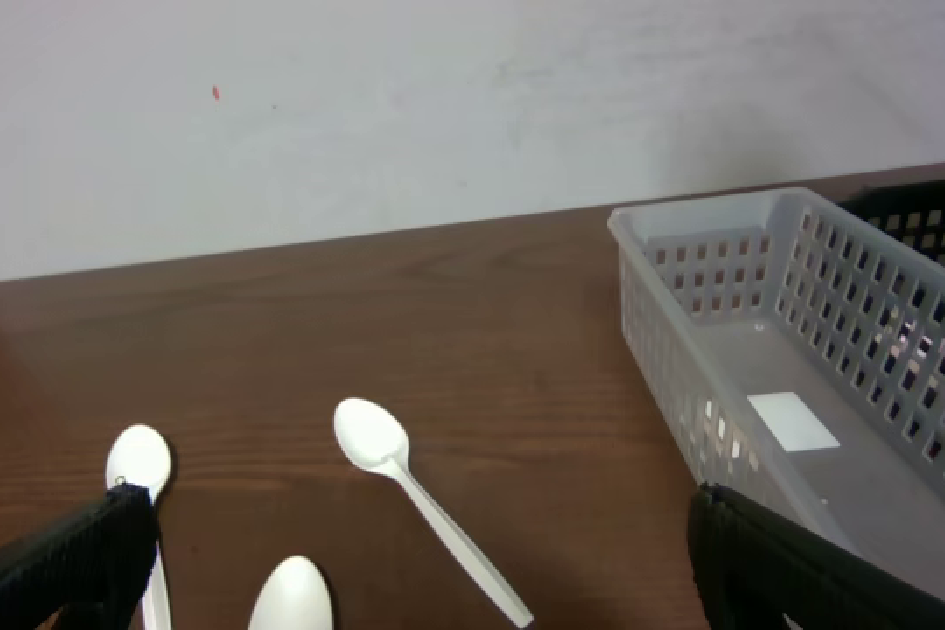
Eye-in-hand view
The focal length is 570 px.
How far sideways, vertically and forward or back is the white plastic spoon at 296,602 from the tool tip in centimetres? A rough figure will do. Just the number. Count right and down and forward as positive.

[-5, 16, 10]

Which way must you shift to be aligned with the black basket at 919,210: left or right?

right

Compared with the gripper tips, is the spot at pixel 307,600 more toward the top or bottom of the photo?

bottom

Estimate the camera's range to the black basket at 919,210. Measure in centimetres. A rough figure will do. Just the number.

35

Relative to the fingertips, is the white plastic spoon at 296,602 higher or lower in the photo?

lower

